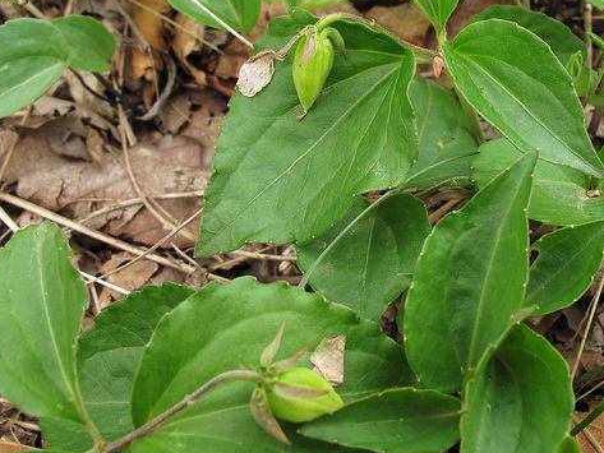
1. Tell me the actual length of the pale green leaf @ 469,280. [centimetres] Round it. Say it as you would aloud.
Three centimetres.
2. I'm wondering whether the pale green leaf @ 469,280 is less wide than 3 centimetres. (Y/N)
Y.
